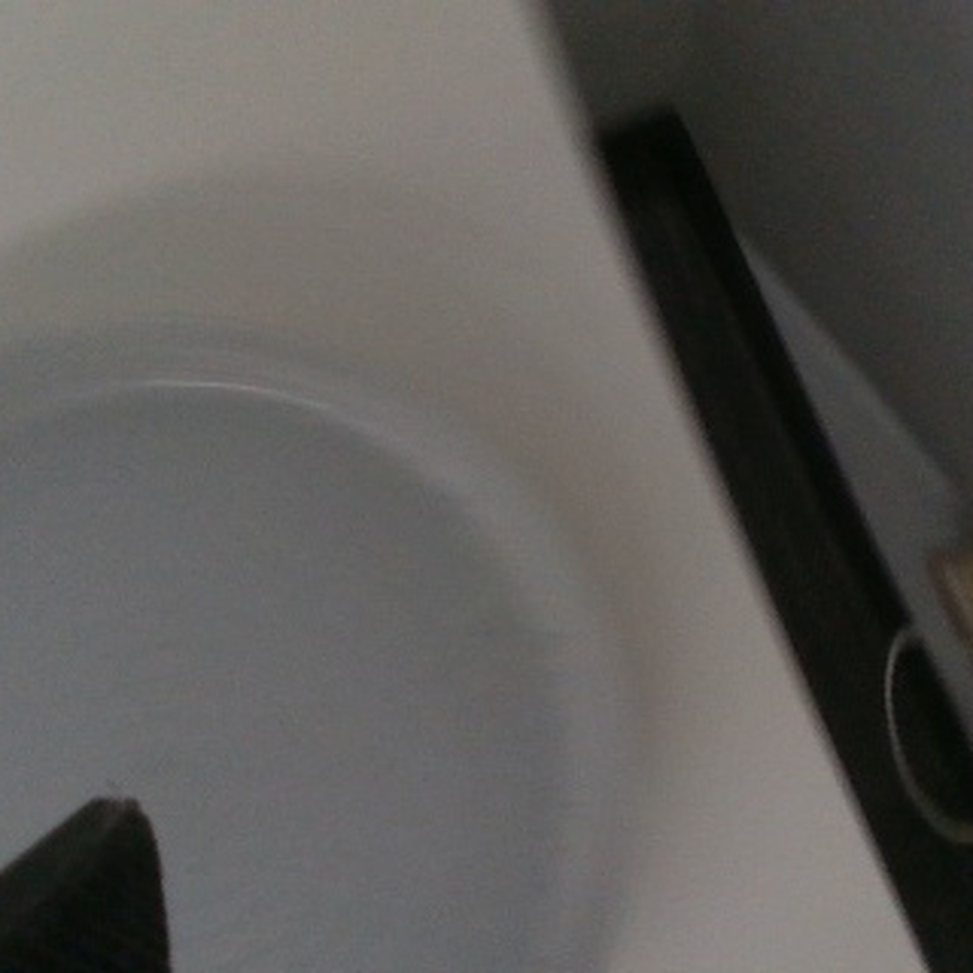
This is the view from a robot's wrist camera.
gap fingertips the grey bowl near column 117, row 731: 0.183 m
